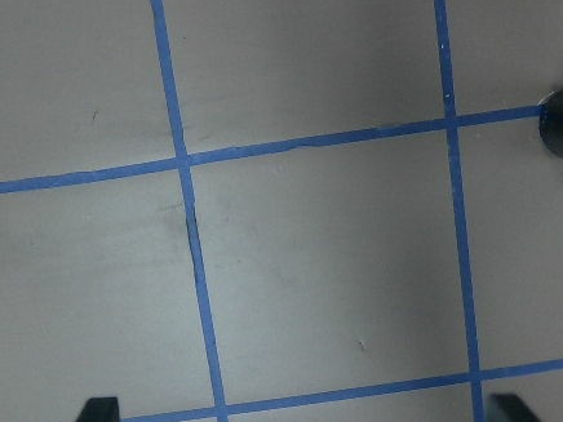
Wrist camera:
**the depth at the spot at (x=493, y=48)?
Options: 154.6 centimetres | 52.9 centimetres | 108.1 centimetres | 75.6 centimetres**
52.9 centimetres

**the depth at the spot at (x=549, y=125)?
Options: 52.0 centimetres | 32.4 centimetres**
52.0 centimetres

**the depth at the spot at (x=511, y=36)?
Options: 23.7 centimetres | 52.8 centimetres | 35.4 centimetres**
52.8 centimetres

